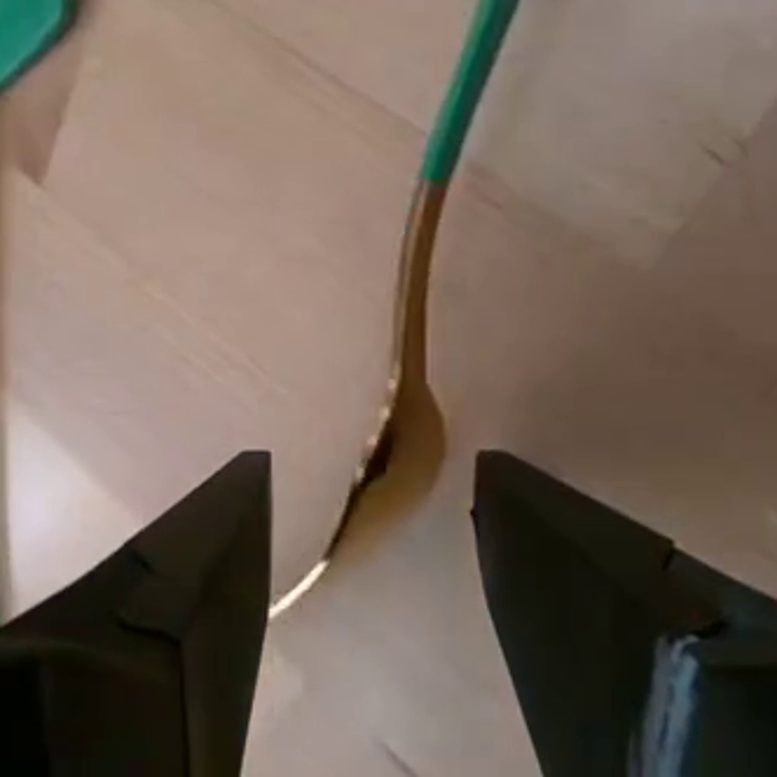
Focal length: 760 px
**Question:** Figure out the distance from the fingertips to the fork located at 403,368. (Unit: cm)
**Answer:** Approximately 2.0 cm

